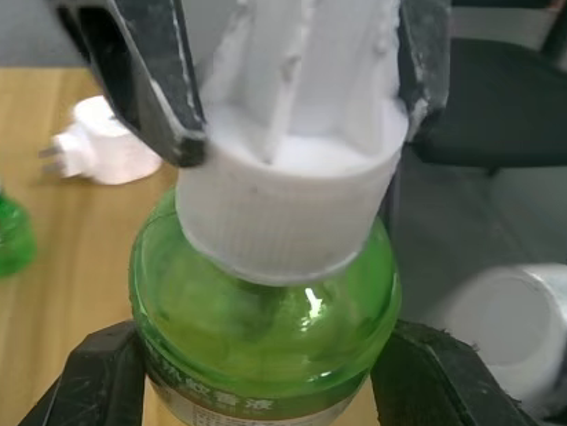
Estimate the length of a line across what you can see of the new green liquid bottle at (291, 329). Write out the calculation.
Actual span: about 3.7 cm
Endpoints: (132, 306), (383, 343)
Span in the image = sqrt((383 - 132)^2 + (343 - 306)^2) = 254 px
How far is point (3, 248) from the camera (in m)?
0.292
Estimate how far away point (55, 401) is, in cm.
6.8
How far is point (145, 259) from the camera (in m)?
0.079
